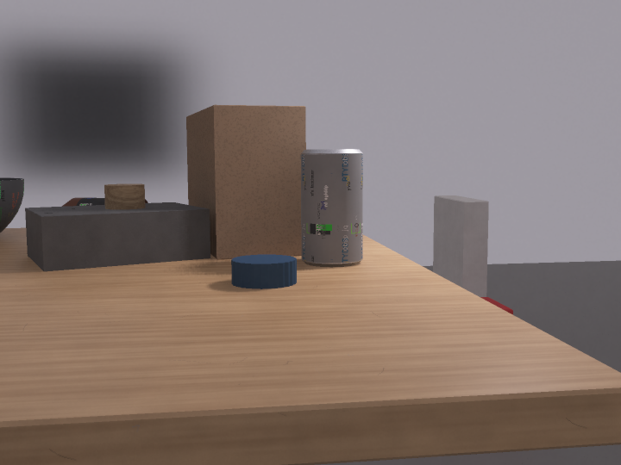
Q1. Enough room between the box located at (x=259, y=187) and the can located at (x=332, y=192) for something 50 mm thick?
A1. No.

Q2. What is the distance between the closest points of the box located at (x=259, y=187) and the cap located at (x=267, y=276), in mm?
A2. 124 mm.

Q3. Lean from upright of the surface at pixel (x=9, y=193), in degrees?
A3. 8 degrees.

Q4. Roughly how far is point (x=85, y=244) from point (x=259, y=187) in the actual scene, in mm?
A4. 196 mm.

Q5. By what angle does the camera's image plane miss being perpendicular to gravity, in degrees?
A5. 84 degrees.

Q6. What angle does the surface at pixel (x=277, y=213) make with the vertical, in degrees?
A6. 0 degrees.

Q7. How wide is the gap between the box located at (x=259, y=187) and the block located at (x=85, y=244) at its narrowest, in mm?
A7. 5 mm.

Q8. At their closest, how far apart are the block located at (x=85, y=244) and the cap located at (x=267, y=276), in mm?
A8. 139 mm.

